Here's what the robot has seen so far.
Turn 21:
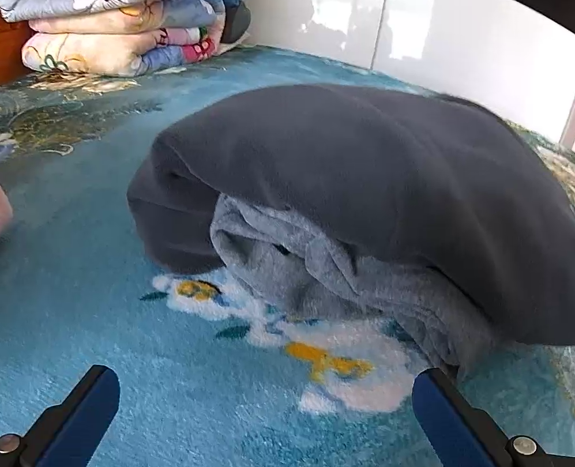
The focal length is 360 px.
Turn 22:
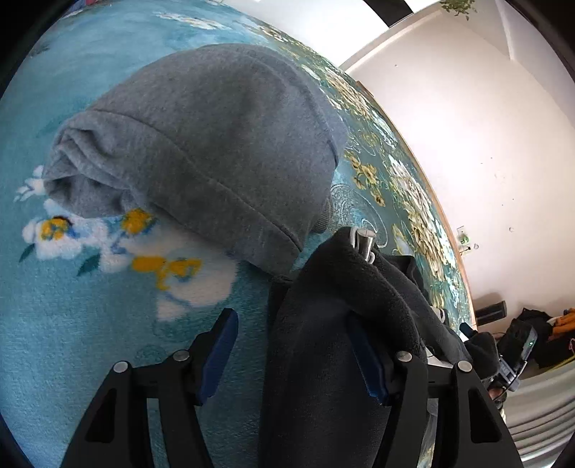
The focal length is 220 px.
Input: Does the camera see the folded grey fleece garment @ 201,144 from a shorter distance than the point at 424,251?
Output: yes
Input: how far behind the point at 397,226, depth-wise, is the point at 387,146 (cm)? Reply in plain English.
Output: Something like 25.4 cm.
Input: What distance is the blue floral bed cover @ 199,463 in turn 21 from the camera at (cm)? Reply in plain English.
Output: It's about 12.1 cm away.
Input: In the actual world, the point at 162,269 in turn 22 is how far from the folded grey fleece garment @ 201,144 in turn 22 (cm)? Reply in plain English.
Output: It's about 8.5 cm.
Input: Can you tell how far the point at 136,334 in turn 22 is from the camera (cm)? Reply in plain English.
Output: 10.3 cm.
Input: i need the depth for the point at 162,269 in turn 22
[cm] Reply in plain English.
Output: I'd say 12.9 cm.
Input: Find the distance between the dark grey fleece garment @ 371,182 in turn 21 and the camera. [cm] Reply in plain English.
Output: Looks like 16.1 cm.
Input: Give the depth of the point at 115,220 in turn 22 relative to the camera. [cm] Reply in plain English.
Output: Approximately 11.6 cm.
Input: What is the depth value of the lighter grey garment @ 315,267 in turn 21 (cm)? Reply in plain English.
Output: It's 18.4 cm away.
